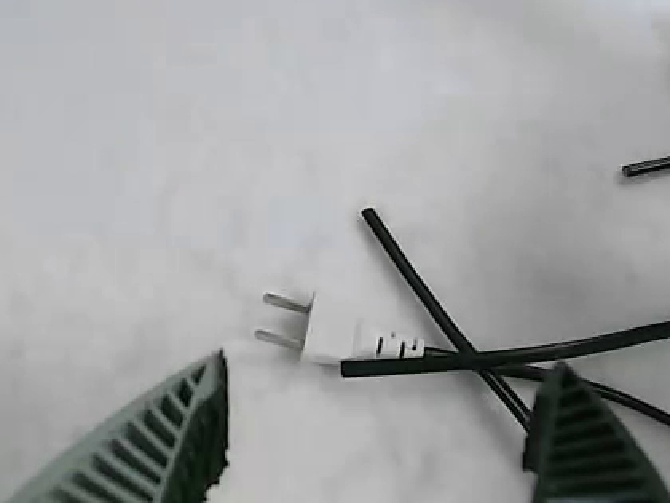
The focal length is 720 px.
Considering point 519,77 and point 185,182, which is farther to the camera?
point 519,77

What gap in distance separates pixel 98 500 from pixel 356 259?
0.562ft

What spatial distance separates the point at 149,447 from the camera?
0.322 ft

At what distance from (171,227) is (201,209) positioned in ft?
0.042

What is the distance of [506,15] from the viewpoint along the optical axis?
304mm

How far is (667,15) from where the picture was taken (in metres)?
0.308

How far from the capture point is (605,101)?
0.942 feet

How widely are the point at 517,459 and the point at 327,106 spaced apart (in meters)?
0.143

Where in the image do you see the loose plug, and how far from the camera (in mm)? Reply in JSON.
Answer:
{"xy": [308, 324], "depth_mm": 229}

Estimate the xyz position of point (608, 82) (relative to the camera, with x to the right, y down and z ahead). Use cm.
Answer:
(10.6, -6.6, 29.1)

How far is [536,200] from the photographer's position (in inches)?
10.50

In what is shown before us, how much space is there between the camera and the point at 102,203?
0.838ft

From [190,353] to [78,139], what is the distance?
9.7 cm

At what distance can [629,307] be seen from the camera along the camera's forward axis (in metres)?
0.251

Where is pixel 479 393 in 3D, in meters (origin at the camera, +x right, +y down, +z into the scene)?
(0.046, 0.045, 0.235)

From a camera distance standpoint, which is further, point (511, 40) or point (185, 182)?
point (511, 40)

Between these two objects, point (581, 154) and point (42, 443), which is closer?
point (42, 443)

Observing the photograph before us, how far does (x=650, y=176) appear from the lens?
0.274m
